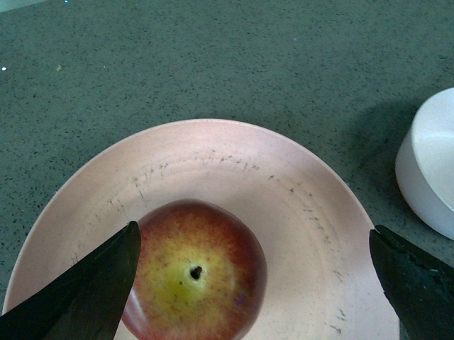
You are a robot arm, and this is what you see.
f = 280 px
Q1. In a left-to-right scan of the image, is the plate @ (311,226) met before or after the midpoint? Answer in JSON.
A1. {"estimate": "after"}

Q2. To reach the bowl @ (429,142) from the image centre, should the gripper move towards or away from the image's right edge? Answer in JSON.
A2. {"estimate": "towards"}

